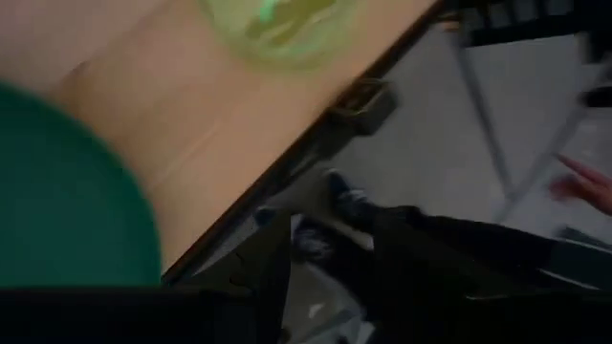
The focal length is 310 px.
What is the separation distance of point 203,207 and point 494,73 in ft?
5.31

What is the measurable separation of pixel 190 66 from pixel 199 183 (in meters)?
0.10

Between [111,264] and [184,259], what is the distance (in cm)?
5.6

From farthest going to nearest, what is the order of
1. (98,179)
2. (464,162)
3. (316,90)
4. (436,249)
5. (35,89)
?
(464,162) → (316,90) → (98,179) → (35,89) → (436,249)

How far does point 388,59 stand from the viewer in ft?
1.06

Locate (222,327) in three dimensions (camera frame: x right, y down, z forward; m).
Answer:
(-0.012, 0.021, 0.042)

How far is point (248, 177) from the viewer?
28.3 centimetres

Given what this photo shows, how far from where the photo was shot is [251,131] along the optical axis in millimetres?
273

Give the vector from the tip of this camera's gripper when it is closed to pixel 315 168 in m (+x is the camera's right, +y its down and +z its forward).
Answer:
(-0.003, -0.025, 0.187)

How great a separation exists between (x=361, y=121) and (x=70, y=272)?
26.0 cm

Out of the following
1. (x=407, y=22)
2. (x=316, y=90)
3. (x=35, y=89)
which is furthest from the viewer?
(x=407, y=22)

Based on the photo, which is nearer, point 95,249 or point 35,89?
point 35,89

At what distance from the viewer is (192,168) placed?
0.847 ft

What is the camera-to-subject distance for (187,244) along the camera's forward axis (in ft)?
0.90

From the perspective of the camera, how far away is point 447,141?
1427mm

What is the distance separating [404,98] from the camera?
120.9 centimetres

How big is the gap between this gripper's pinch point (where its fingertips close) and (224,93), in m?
0.18

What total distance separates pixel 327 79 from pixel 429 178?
49.70 inches

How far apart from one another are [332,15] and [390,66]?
0.09m

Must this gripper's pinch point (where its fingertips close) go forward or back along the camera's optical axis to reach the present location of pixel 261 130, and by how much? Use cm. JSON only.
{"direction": "forward", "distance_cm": 16.8}

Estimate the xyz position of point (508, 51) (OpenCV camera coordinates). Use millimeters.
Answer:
(951, -587, 1456)

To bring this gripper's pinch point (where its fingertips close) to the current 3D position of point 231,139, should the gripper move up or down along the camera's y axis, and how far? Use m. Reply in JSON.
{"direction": "up", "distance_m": 0.049}

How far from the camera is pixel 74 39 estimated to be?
201 millimetres

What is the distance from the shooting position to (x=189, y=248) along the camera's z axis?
0.28 m

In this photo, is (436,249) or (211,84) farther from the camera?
(211,84)

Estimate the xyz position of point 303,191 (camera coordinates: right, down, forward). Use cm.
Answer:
(-0.5, 1.7, 30.9)

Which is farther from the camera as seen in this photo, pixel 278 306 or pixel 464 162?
pixel 464 162
